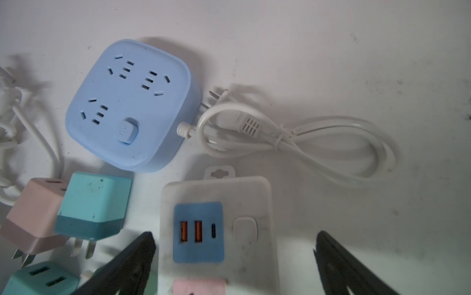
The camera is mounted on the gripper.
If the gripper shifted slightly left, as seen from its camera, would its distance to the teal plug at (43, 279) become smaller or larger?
Smaller
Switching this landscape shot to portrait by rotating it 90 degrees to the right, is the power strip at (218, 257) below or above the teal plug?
Below
